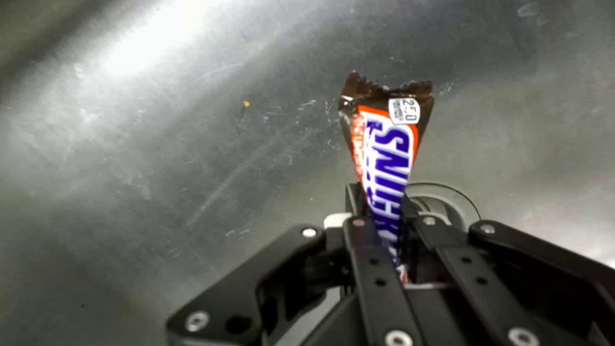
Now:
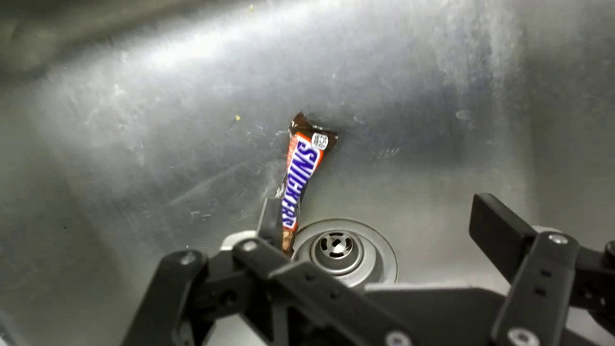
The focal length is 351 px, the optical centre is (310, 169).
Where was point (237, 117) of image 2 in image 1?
[245, 103]
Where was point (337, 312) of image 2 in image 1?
on the gripper
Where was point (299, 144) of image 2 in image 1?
moved
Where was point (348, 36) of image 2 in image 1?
out of view
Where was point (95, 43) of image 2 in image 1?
[34, 64]
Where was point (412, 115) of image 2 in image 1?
[463, 31]
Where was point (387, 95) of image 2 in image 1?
[425, 15]
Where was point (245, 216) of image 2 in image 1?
[290, 217]
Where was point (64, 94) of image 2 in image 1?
[20, 142]
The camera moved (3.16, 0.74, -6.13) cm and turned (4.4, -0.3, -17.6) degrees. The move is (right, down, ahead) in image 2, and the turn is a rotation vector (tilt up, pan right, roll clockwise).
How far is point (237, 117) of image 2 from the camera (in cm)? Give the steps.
In image 1: (245, 103)
Lens distortion: small
Corrected for the turn = (245, 103) rotated by (-4.4, 0.3, 17.6) degrees = (266, 114)
Disparity in x = 266 - 237 = 29 px
Pixels from centre = 266 - 310 = -44 px
Depth = (focal length × move right - pixels from centre × move ahead) / disparity = (351 × 3.16 - (-44) × (-6.13)) / 29 = (1109.16 - 269.72) / 29 = 839.44 / 29 = 28.9 cm
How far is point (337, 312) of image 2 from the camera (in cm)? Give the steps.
In image 1: it moves with the camera, so can't triangulate
Depth by eye ≈ 7.7 cm
